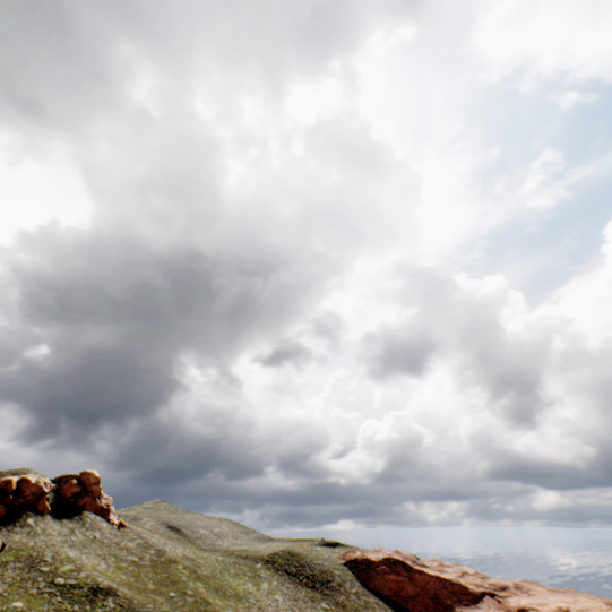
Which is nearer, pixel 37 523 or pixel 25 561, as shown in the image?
pixel 25 561

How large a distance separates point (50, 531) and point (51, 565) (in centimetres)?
853

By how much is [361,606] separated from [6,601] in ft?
161

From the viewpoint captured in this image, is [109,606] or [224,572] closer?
[109,606]

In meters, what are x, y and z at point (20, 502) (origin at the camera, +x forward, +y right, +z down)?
(54.31, -44.00, 30.54)

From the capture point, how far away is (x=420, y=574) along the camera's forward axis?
66.9 metres

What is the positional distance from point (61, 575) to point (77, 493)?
21494mm

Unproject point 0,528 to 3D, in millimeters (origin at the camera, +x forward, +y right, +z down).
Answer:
(50214, -43704, 32032)

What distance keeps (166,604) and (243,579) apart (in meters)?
16.1

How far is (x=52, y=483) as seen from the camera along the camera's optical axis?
64.2 m

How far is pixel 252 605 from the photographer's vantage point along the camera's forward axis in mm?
51315

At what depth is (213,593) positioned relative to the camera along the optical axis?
51756mm

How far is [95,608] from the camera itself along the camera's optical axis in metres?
41.6

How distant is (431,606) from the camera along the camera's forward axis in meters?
62.6

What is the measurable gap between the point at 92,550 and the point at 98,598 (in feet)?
43.5

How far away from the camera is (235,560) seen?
65.9 metres

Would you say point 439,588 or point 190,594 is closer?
point 190,594

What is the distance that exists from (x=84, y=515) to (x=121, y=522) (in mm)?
6854

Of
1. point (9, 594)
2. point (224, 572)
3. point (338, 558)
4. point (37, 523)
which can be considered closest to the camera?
point (9, 594)

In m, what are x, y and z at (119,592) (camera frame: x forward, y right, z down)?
(44.91, -23.90, 36.71)

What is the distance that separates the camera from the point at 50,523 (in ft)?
180

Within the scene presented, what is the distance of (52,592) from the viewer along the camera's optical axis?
4205 cm

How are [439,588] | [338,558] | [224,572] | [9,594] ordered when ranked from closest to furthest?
[9,594] → [224,572] → [439,588] → [338,558]
